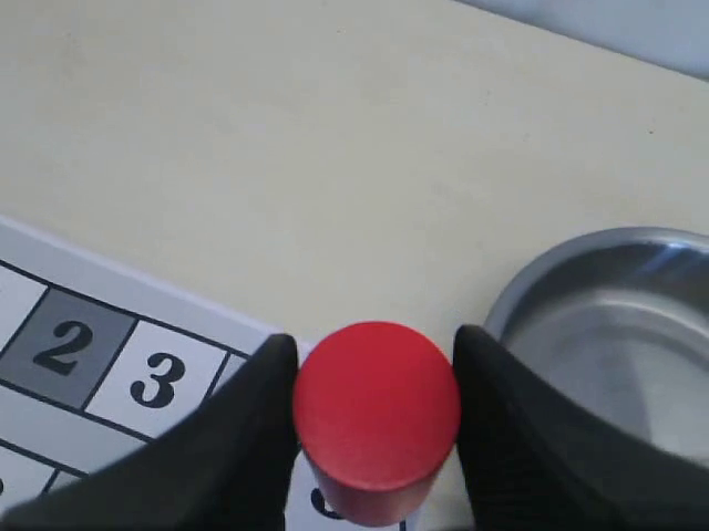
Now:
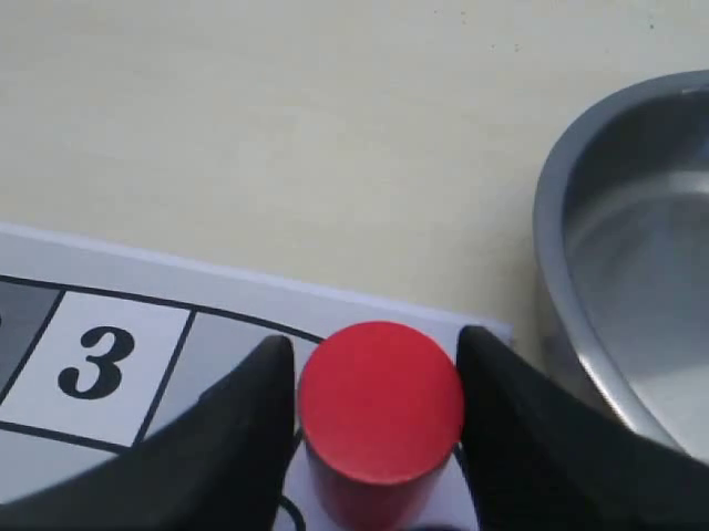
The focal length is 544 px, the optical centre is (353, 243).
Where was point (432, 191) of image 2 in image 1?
[421, 275]
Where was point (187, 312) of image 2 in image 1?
[224, 353]
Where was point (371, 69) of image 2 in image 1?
[396, 145]
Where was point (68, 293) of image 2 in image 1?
[140, 322]
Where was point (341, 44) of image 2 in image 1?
[376, 115]
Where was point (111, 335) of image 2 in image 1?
[169, 361]
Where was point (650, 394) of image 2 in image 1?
hidden
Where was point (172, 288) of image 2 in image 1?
[214, 329]
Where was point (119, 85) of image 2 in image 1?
[189, 132]
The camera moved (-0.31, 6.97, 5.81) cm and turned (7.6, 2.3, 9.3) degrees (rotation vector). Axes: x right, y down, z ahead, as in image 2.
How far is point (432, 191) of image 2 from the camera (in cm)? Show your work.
Match in image 1: (421, 275)
Lens distortion: small
Without the rotation = (421, 275) rotated by (-7.6, -2.3, -9.3) degrees = (410, 338)
Parallax in y = 338 - 191 = 147 px
Pixels from centre = 338 - 243 = 95 px
Depth = (focal length * move down - pixels from centre * move ahead) / parallax = (544 * 6.97 - 95 * 5.81) / 147 = (3791.68 - 551.95) / 147 = 3239.73 / 147 = 22.0 cm
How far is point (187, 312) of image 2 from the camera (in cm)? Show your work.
Match in image 1: (224, 353)
Lens distortion: small
Without the rotation = (224, 353) rotated by (-7.6, -2.3, -9.3) degrees = (222, 454)
Parallax in y = 454 - 312 = 142 px
Pixels from centre = 454 - 243 = 211 px
Depth = (focal length * move down - pixels from centre * move ahead) / parallax = (544 * 6.97 - 211 * 5.81) / 142 = (3791.68 - 1225.91) / 142 = 2565.77 / 142 = 18.1 cm
